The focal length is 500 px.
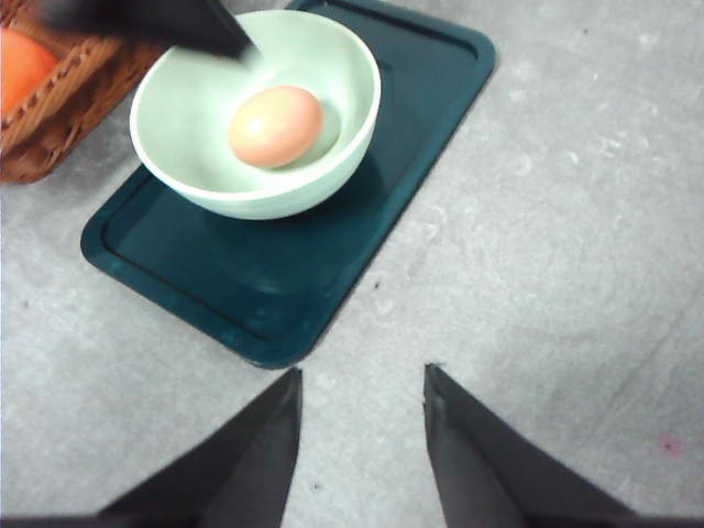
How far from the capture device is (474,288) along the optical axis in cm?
27.2

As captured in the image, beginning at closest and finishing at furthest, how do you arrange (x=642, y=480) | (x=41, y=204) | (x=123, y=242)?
1. (x=642, y=480)
2. (x=123, y=242)
3. (x=41, y=204)

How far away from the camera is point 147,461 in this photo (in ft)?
0.811

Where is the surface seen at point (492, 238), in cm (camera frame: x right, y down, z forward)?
(7.5, -1.4, 28.5)

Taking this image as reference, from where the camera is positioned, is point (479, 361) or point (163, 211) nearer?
point (479, 361)

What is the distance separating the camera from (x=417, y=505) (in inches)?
9.01

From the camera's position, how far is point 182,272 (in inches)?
11.38

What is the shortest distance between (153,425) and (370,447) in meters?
0.111

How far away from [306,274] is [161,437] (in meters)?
0.111

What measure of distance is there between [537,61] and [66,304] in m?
0.336

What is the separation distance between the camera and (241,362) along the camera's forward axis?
26.5 centimetres

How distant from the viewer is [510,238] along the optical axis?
284 mm

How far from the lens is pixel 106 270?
290 millimetres

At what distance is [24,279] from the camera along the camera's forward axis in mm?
299

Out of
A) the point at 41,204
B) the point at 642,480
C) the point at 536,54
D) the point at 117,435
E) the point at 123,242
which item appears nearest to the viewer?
the point at 642,480

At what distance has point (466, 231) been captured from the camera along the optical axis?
11.36 inches

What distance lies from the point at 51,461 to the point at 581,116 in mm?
359

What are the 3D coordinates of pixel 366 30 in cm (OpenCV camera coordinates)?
(0.4, -17.0, 36.5)

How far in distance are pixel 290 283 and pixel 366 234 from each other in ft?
0.169

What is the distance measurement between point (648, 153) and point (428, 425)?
265 mm

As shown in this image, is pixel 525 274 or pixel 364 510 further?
pixel 525 274

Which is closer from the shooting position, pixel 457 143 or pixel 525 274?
pixel 525 274

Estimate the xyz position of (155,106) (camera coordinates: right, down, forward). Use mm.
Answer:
(-113, -86, 274)
